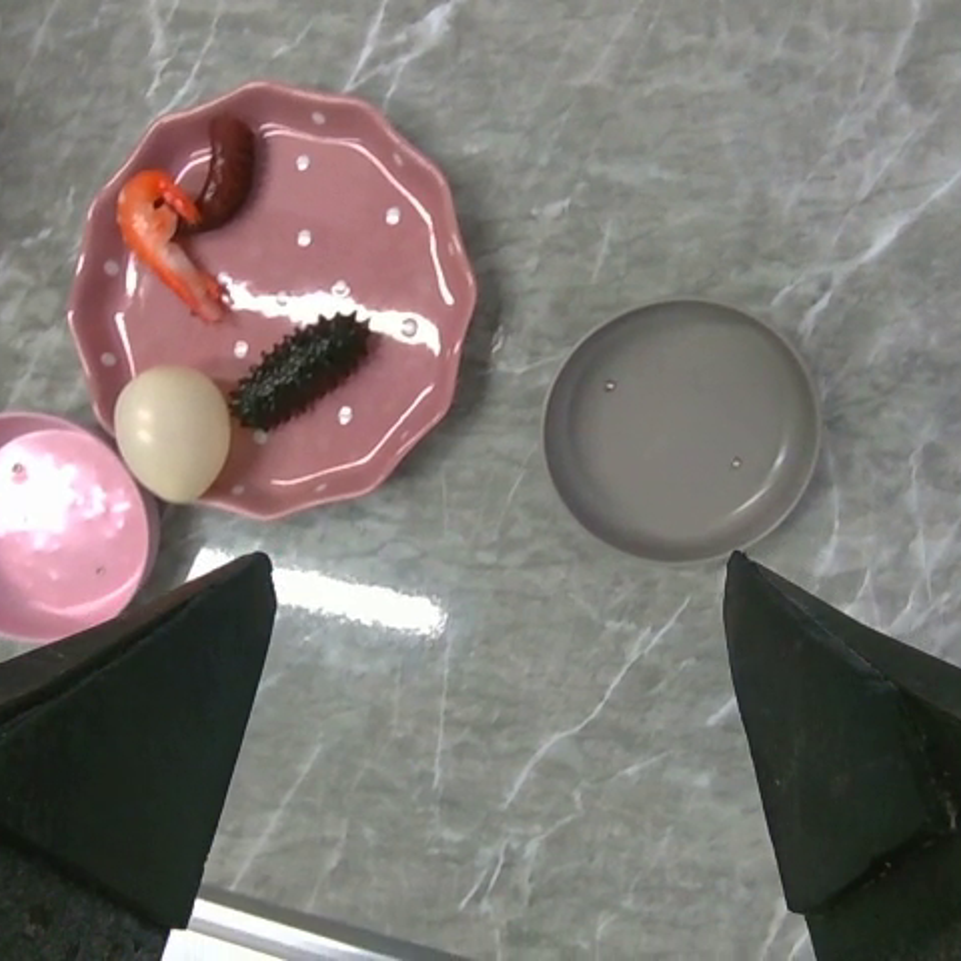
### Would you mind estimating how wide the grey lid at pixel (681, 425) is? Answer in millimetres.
Roughly 111 mm

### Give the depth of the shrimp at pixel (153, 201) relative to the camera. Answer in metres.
Roughly 0.358 m

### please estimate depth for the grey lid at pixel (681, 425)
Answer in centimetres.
Roughly 33.9 cm

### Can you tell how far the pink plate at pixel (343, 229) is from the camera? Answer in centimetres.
Roughly 36.0 cm

